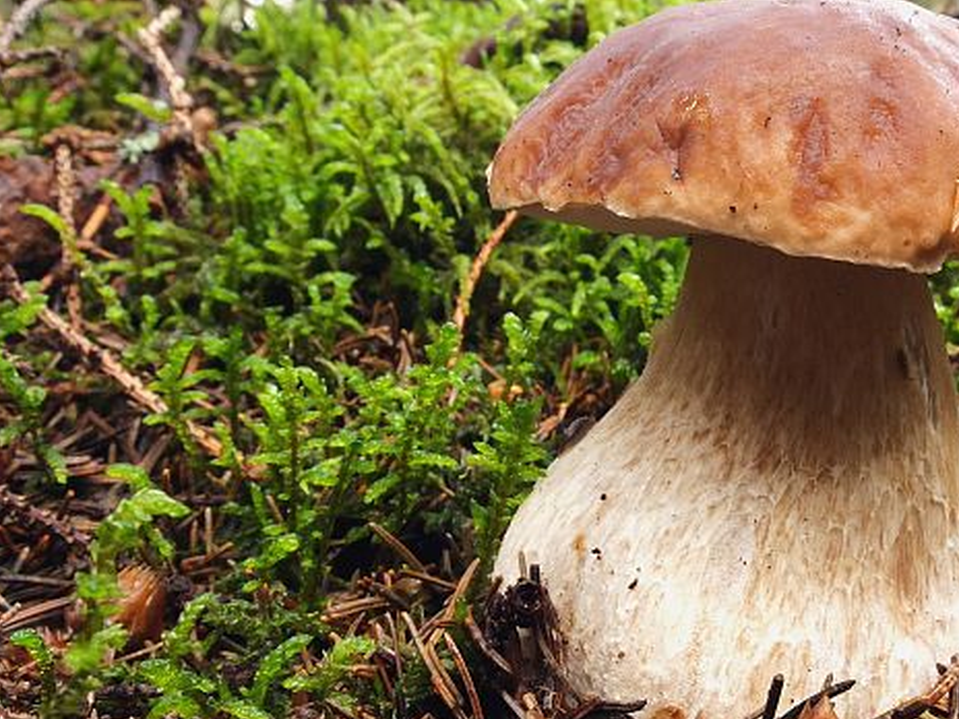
The distance between the lens and point (x=571, y=335) is 328 millimetres.
The straight-line distance between the mushroom cap seen at (x=825, y=135) and the white mushroom stem seen at (x=769, y=498) is 71 millimetres.
Point (x=579, y=139) sits 219 millimetres from the camera.
Of the mushroom cap seen at (x=825, y=135) and the porcini mushroom seen at (x=794, y=339), the one nearer the lens is the mushroom cap.
Relative to the camera, the white mushroom stem seen at (x=769, y=498) sits at a depth of 238 millimetres.
Along the camera's viewing axis, point (x=709, y=651) is 227 millimetres out.
Point (x=542, y=288) lies at roughly 332 millimetres from the camera.
